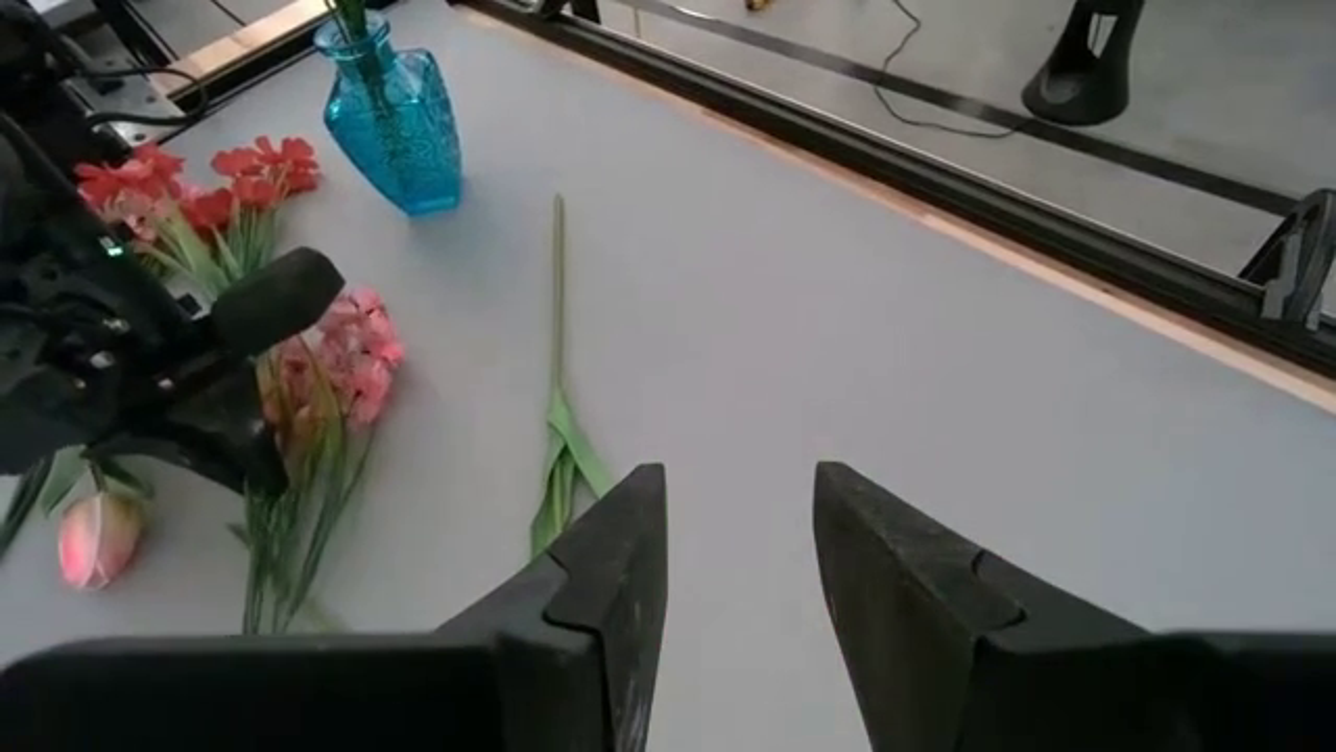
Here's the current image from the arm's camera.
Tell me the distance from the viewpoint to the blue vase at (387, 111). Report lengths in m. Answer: The camera is 0.438 m from the blue vase at (387, 111).
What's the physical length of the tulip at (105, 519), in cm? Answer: close to 4.8 cm
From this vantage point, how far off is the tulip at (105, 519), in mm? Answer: 351 mm or so.
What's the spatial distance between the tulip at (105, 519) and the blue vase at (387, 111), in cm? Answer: Approximately 28.5 cm.
